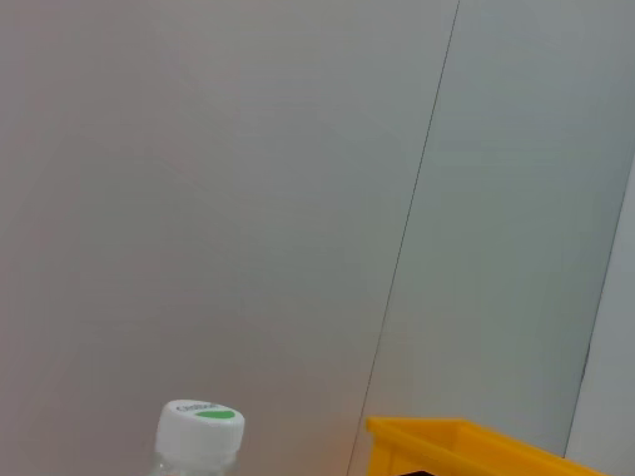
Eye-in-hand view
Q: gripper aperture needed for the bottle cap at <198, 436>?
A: Probably around 0.031 metres.
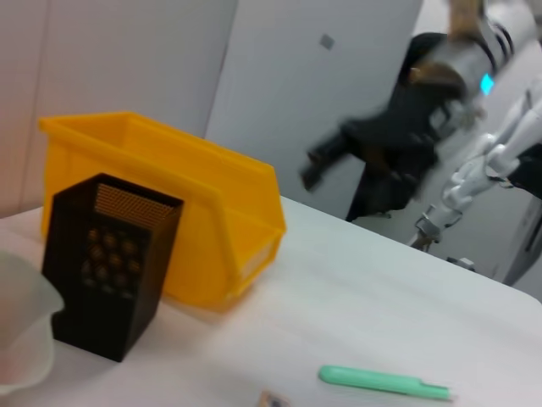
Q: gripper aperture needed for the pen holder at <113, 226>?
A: Probably around 0.091 metres.
